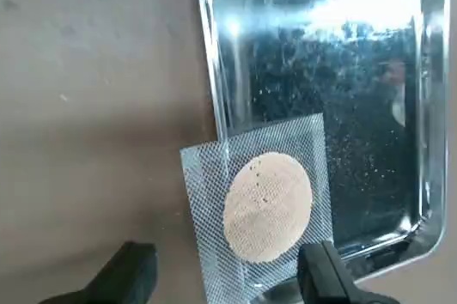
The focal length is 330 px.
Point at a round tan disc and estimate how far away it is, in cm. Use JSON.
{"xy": [267, 205], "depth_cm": 24.3}
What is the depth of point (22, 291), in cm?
21.2
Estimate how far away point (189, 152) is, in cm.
20.8
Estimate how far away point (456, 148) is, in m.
0.325
